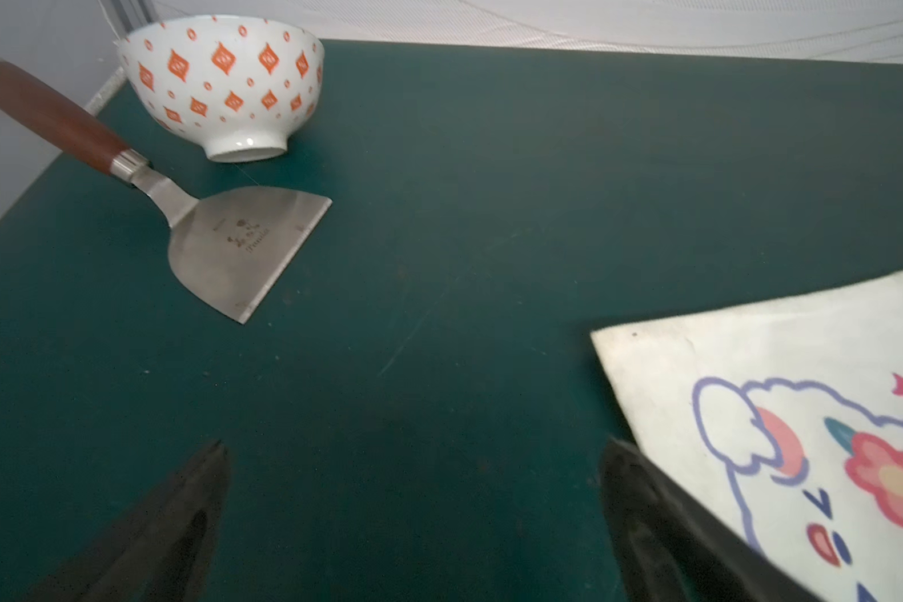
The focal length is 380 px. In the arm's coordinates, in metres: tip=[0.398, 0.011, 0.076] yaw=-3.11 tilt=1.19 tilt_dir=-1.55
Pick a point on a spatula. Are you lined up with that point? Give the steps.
Spatula: at (240, 232)
Going straight down, the gripper lands at: (414, 515)
Offset right in the image ≈ -0.103 m
Offset up in the image ≈ 0.134 m
Image right, in the arm's axes = (cos(yaw), sin(yaw)) = (cos(-3.11), sin(-3.11)) = (-1.000, -0.032)
Image up, in the arm's axes = (-sin(yaw), cos(yaw)) = (0.032, -1.000)
Move = offset right · image right + offset up · image up = -0.103 · (-1.000, -0.032) + 0.134 · (0.032, -1.000) = (0.107, -0.131) m
New position = tip + move = (0.398, 0.011) + (0.107, -0.131) = (0.505, -0.120) m
Length of the move = √(0.107² + (-0.131)²) = 0.169 m
Lined up (within 0.02 m)? 0.169 ≥ 0.02, so no
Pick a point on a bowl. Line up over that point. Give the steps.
Bowl: at (225, 77)
Going straight down, the gripper lands at: (414, 515)
Offset right in the image ≈ -0.100 m
Offset up in the image ≈ 0.172 m
Image right, in the arm's axes = (cos(yaw), sin(yaw)) = (cos(-3.11), sin(-3.11)) = (-1.000, -0.032)
Image up, in the arm's axes = (-sin(yaw), cos(yaw)) = (0.032, -1.000)
Move = offset right · image right + offset up · image up = -0.100 · (-1.000, -0.032) + 0.172 · (0.032, -1.000) = (0.106, -0.169) m
New position = tip + move = (0.398, 0.011) + (0.106, -0.169) = (0.504, -0.158) m
Length of the move = √(0.106² + (-0.169)²) = 0.199 m
Lined up already (within 0.02 m)? 0.199 ≥ 0.02, so no
